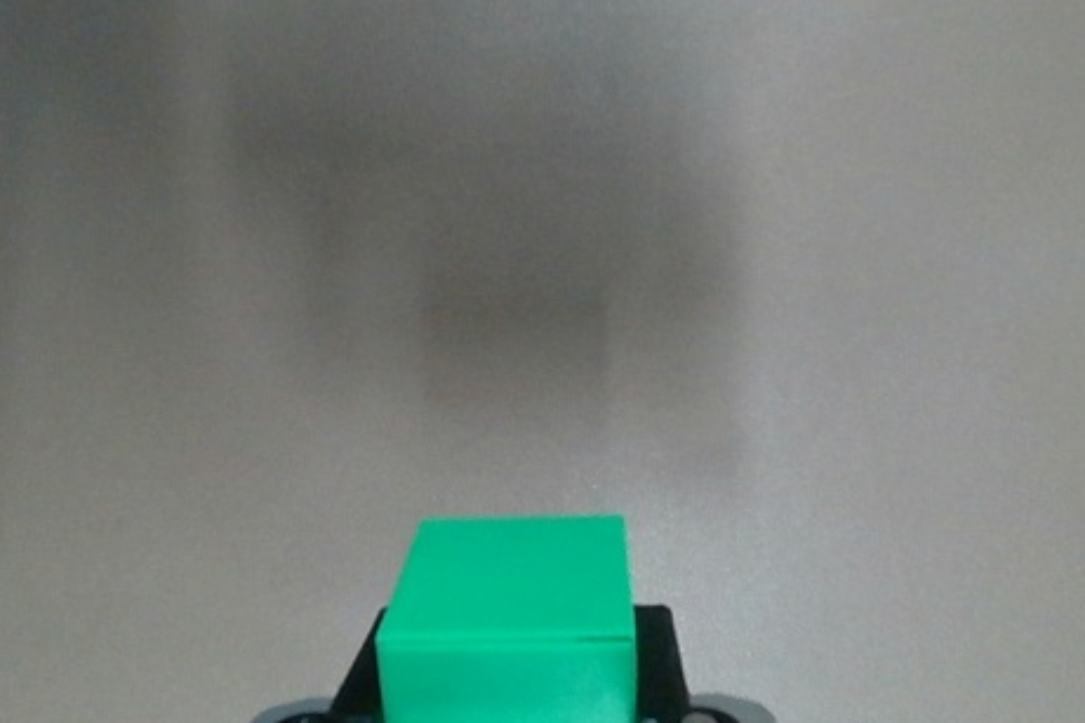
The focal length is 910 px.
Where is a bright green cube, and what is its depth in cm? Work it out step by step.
Location: (509, 629)
Edges: (383, 686), (635, 678)
Size in the image = sqrt((635 - 383)**2 + (686 - 678)**2) = 252 px
Real size ~ 3.4 cm
Distance = focal length * real size / size in the image = 910 * 3.4 / 252 = 12.3 cm
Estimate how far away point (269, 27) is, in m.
0.259
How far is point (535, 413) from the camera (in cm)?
25.9
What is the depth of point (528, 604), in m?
0.130
